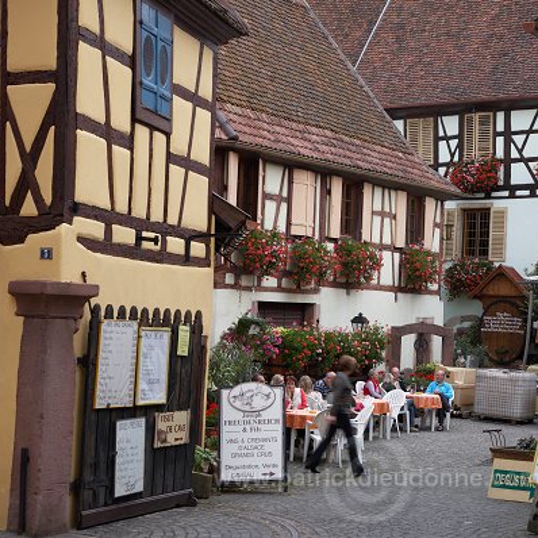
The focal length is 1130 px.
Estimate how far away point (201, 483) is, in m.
12.66
